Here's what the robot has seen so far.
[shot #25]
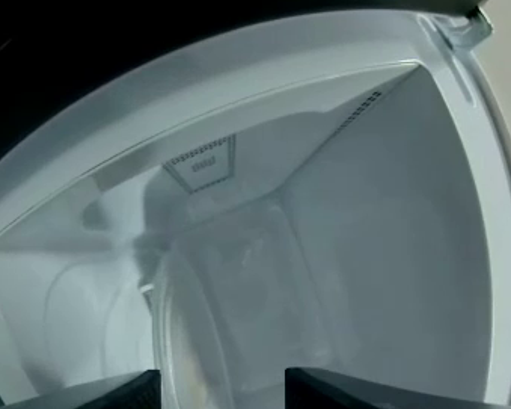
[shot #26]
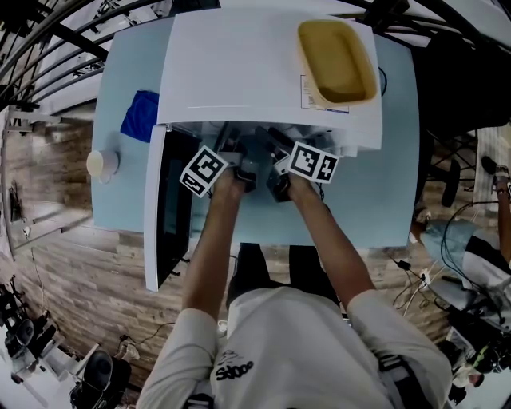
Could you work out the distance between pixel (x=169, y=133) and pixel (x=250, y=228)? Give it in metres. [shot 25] 0.266 m.
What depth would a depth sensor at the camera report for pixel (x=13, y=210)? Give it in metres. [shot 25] 0.051 m.
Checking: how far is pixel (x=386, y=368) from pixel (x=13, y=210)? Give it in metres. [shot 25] 0.309 m.
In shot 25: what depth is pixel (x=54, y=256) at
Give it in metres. 0.089 m.
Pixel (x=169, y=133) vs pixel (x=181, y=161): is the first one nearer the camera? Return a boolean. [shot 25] True
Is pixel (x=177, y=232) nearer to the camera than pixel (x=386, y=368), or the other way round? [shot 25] Pixel (x=386, y=368).
